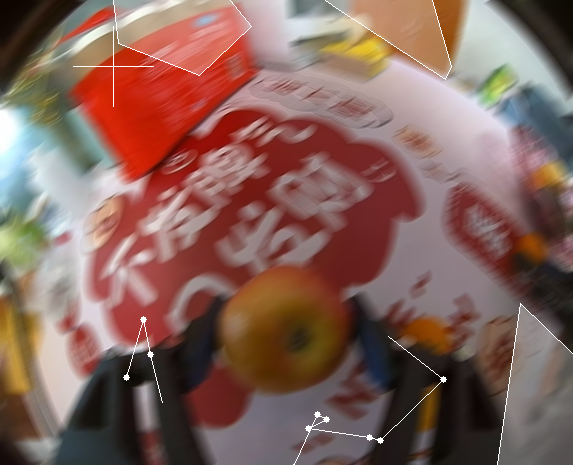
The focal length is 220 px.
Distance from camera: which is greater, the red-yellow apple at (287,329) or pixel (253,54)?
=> pixel (253,54)
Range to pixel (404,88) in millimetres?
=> 285
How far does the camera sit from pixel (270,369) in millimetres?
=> 75
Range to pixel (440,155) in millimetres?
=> 210
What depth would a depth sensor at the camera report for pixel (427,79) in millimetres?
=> 319
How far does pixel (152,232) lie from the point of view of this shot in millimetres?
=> 188
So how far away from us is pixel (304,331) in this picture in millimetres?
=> 81
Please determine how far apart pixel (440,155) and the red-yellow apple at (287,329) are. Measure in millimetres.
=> 275
